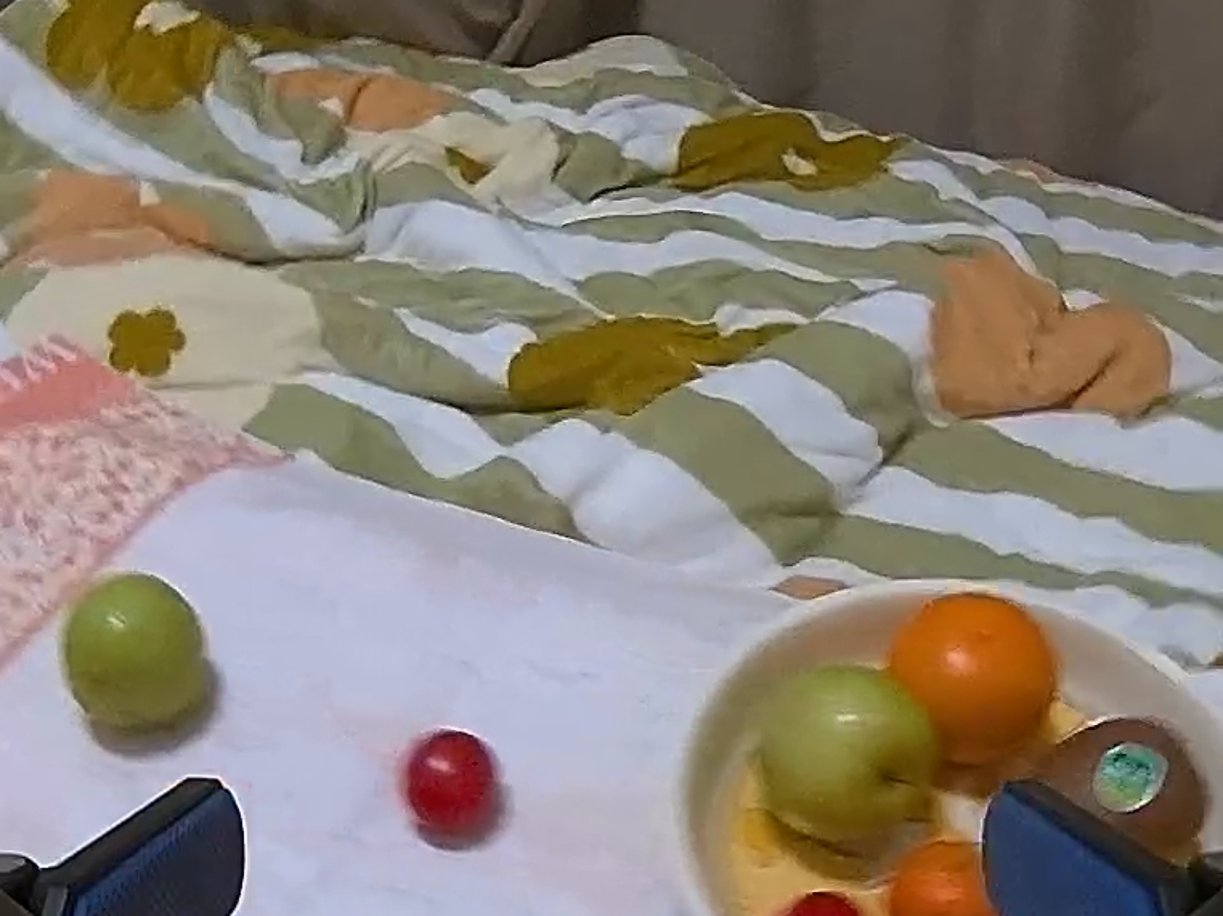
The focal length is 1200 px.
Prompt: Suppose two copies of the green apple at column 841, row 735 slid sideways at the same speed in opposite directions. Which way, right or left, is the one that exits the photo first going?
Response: right

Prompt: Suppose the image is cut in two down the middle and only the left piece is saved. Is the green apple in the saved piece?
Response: no

